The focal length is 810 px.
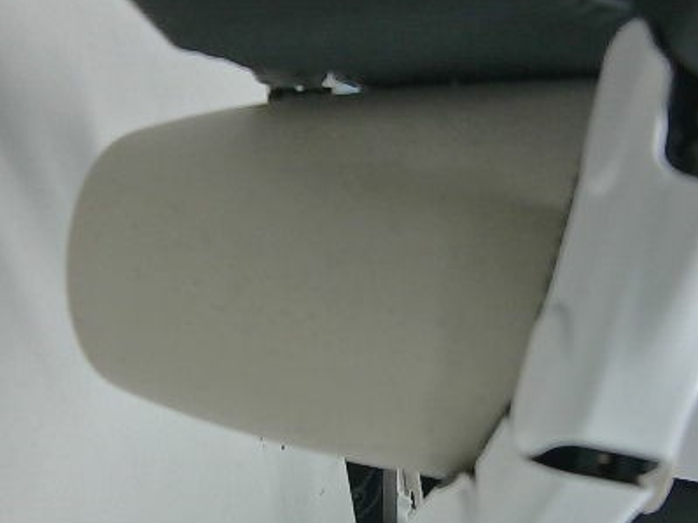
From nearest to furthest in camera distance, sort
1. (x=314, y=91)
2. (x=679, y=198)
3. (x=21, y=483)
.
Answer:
1. (x=679, y=198)
2. (x=314, y=91)
3. (x=21, y=483)

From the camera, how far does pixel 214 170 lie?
0.123 m

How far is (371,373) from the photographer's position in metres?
0.108

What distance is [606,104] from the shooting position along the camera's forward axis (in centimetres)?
7.8

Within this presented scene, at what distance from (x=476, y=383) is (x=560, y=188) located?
2.7 cm

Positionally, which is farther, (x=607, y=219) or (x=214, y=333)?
(x=214, y=333)

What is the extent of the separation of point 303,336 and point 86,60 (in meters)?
0.248

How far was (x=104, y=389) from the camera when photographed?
336 mm

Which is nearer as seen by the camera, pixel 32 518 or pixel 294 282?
pixel 294 282

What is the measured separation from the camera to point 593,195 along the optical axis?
0.079 m

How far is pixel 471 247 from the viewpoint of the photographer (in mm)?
101

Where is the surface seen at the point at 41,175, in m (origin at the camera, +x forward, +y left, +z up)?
(0.297, 0.110, 0.030)

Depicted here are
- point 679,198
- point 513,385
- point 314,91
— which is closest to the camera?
point 679,198

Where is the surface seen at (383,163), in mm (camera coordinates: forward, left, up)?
(109, -5, 13)

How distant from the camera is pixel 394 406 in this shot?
0.108 meters

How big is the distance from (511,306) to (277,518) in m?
0.468

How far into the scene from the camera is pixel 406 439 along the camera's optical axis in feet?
0.360

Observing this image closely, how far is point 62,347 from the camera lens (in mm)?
308

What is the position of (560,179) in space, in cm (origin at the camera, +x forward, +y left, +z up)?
(9.8, -2.6, 1.0)

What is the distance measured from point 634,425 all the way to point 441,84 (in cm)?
5.0

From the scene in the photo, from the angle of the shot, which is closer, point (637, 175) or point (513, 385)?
point (637, 175)
